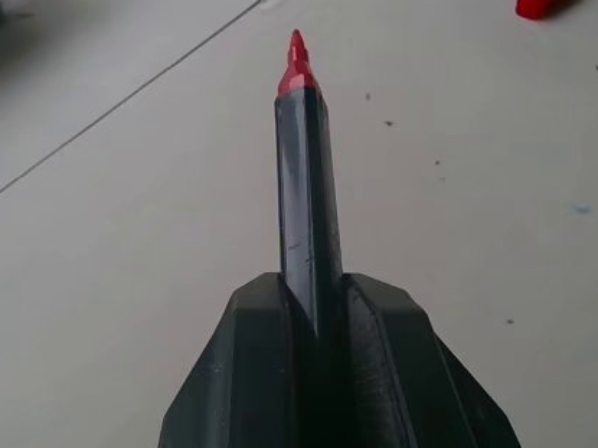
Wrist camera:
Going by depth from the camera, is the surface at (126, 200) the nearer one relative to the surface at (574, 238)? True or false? false
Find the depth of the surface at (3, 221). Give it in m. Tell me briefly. I'd say 0.222 m.
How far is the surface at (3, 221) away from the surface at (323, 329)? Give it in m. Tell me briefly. I'd say 0.185 m.
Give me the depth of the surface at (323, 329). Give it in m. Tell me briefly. About 0.084 m.
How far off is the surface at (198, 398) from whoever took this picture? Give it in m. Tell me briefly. The surface at (198, 398) sits about 0.066 m away.
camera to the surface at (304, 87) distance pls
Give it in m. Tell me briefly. 0.115 m, roughly.
